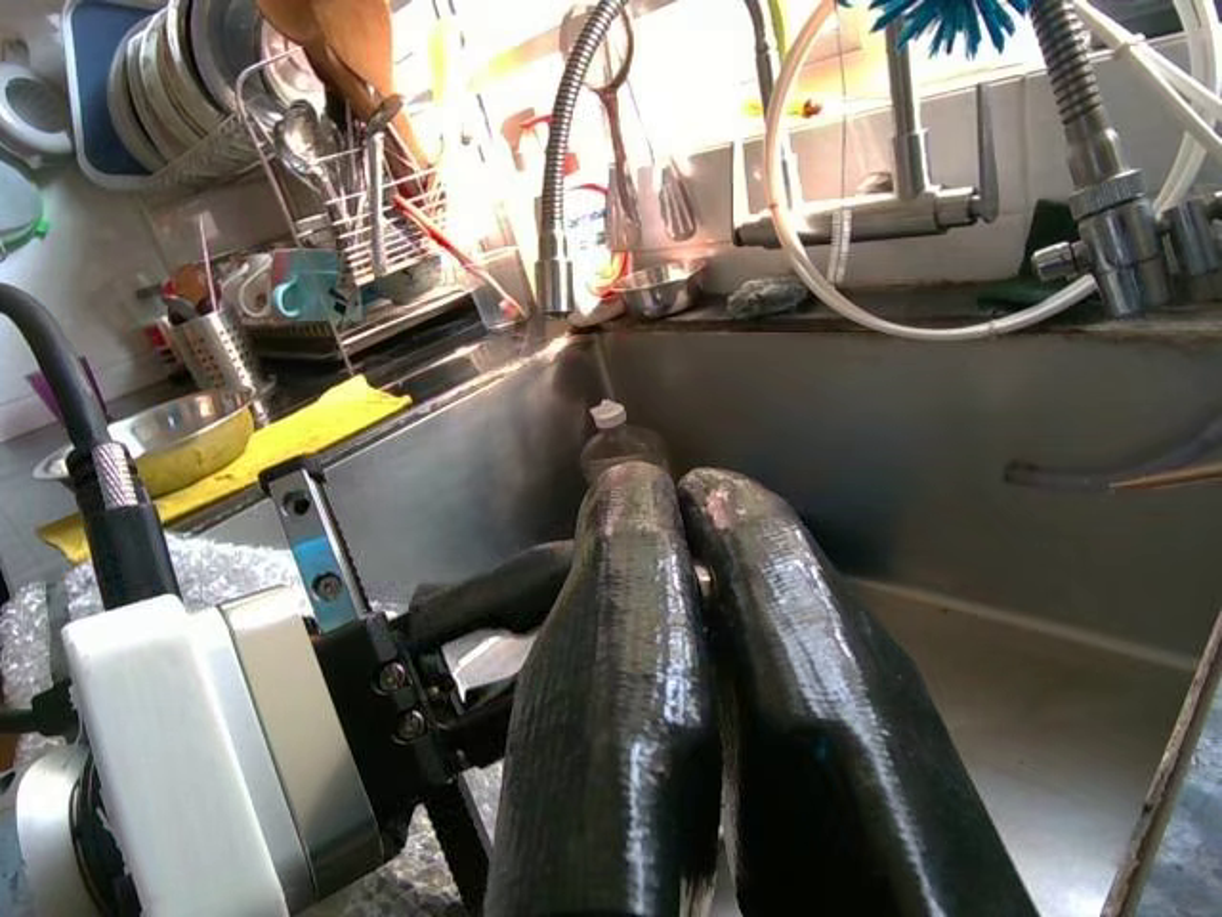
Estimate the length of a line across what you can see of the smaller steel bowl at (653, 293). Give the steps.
Real span ≈ 6.9 cm
Edge pixels: (624, 301), (700, 281)
Span in pixels = √((700 - 624)² + (301 - 281)²) = 79 px
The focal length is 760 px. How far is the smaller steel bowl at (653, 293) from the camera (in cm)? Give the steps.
Distance from the camera = focal length · real span / span in pixels = 760 · 6.9 / 79 = 66.4 cm
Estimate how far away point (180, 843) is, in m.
0.09
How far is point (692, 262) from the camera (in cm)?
66.6
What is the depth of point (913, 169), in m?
0.46
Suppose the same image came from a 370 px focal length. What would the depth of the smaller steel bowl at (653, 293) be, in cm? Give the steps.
Distance from the camera = focal length · real span / span in pixels = 370 · 6.9 / 79 = 32.3 cm
